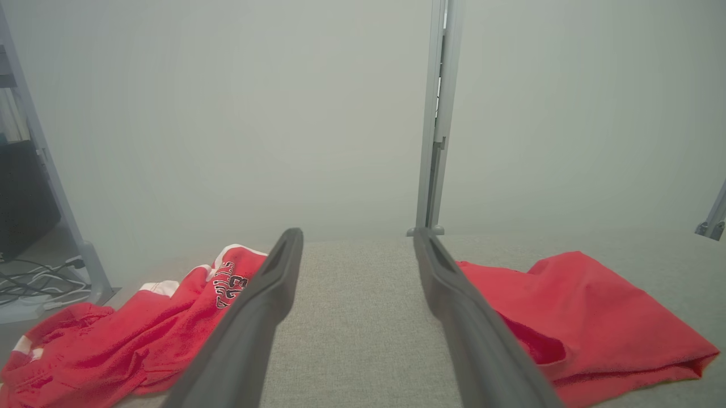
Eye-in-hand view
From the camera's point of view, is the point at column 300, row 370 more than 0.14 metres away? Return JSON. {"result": true}
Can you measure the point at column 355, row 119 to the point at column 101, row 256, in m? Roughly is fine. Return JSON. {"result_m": 0.83}
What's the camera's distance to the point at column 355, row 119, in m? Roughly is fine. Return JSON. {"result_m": 0.70}
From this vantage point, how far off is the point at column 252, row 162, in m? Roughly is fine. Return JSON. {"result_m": 0.72}
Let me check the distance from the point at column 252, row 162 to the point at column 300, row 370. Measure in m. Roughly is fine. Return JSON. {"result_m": 0.60}
